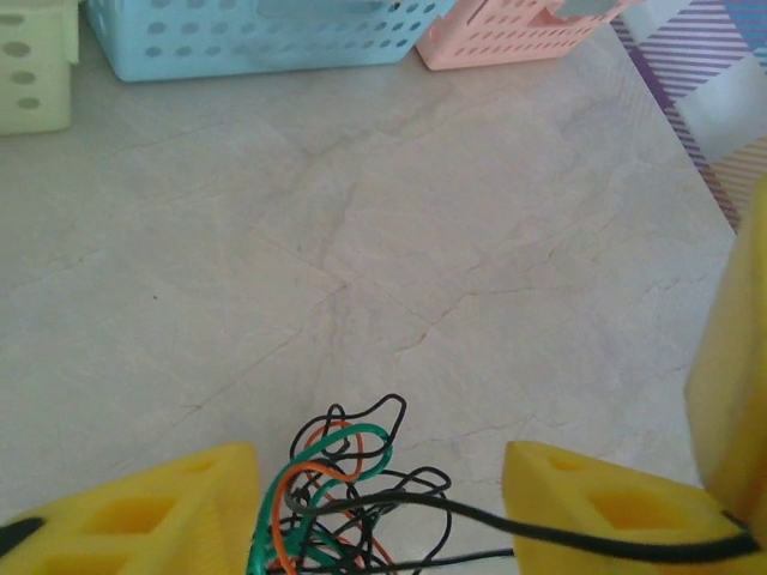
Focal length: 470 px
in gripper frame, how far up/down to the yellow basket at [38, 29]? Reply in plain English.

Move the gripper 0.082 metres up.

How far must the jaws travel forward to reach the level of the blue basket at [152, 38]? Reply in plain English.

0.171 metres along the approach axis.

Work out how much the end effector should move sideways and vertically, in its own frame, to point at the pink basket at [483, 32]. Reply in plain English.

It's 0.074 metres to the right and 0.090 metres up in the gripper's frame.

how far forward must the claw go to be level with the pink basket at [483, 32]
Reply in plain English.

Looks like 0.299 metres.

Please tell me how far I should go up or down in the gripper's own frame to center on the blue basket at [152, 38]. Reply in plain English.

Move the gripper 0.082 metres up.

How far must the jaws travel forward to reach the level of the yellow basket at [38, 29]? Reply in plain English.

0.111 metres or so.

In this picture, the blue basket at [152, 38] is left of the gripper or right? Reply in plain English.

Left!

